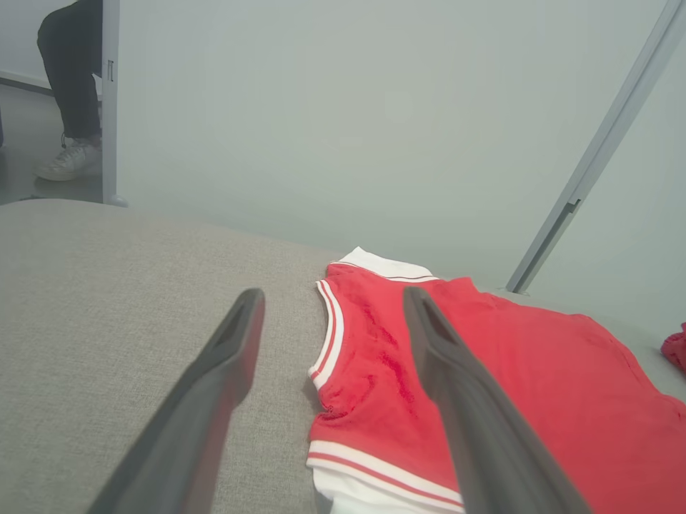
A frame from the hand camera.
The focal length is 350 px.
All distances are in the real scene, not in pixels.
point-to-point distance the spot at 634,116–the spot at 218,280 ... 0.898 metres
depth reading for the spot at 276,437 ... 0.221 metres
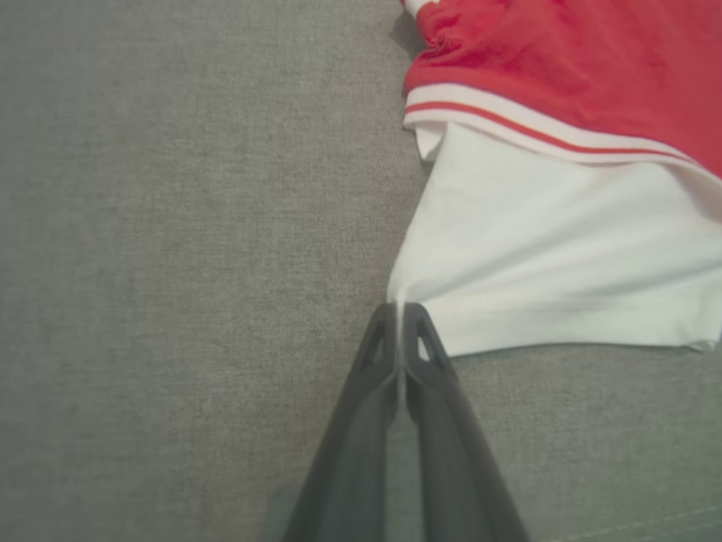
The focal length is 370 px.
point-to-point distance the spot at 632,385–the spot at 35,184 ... 0.213 metres
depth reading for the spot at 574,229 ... 0.122 metres
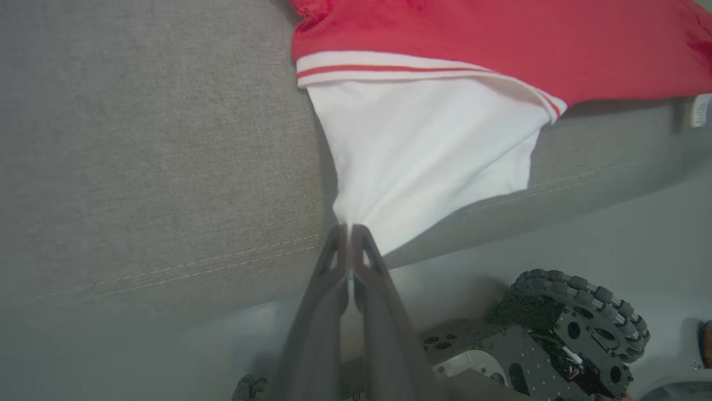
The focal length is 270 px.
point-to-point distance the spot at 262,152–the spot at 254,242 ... 0.051 metres
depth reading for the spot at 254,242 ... 0.156 metres
